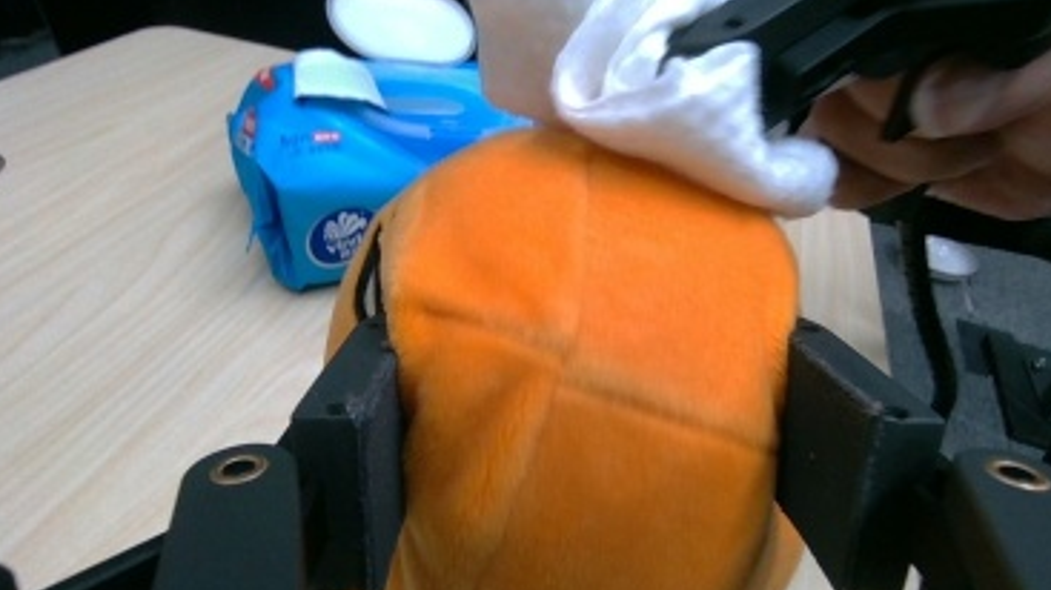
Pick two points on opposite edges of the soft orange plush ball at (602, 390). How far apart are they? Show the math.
Real span ≈ 5.3 cm
Edge pixels: (405, 393), (783, 389)
Apparent span = √((783 - 405)² + (393 - 389)²) = 378 px
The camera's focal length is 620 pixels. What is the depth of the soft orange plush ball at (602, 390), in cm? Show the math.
Depth = focal length × real span / apparent span = 620 × 5.3 / 378 = 8.7 cm
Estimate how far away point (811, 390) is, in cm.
8.3
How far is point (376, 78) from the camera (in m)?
0.32
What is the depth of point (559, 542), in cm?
8.2
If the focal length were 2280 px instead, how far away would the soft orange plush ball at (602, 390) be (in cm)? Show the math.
Depth = focal length × real span / apparent span = 2280 × 5.3 / 378 = 32.0 cm
